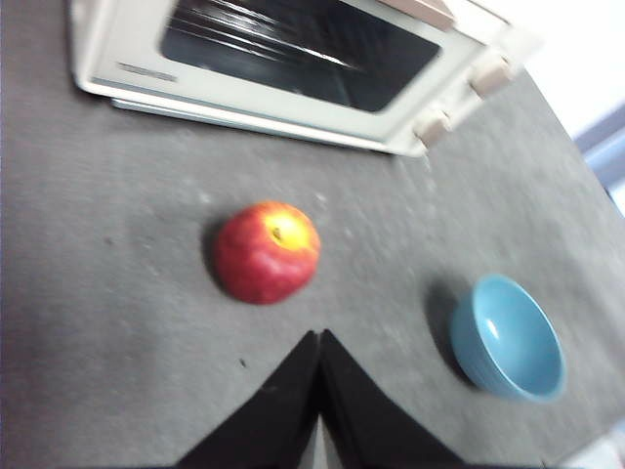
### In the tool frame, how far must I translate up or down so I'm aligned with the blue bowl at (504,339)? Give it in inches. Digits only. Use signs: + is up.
-7.9

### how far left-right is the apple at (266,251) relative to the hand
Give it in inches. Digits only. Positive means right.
-1.5

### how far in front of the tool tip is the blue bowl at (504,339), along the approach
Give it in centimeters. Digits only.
30.1

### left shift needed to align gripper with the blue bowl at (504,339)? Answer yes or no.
no

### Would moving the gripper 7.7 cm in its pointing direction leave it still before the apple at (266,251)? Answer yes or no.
yes

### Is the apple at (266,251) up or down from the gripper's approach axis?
down

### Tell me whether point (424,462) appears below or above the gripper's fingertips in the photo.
below

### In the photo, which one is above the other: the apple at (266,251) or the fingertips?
the apple at (266,251)

